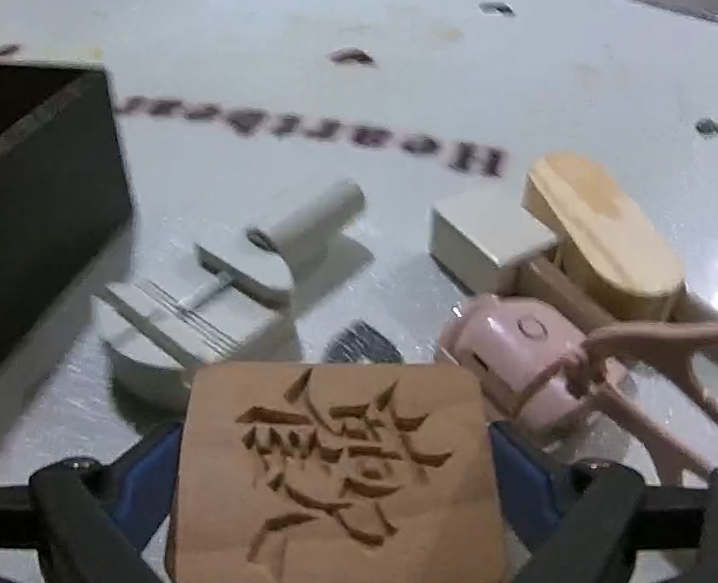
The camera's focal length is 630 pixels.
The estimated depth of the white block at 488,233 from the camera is 22 cm.
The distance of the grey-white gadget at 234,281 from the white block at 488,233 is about 9 cm.
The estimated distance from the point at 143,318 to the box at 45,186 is 6 cm.
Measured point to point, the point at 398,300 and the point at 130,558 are 17 cm apart.
